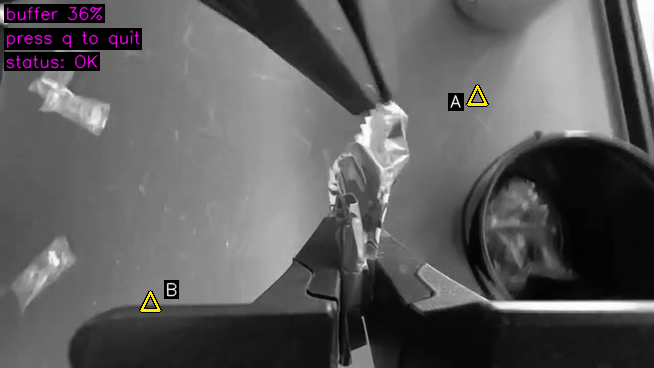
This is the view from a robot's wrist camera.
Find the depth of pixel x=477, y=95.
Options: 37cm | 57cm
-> 37cm
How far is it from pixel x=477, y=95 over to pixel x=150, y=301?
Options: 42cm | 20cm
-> 42cm
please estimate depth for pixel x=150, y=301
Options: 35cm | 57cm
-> 35cm
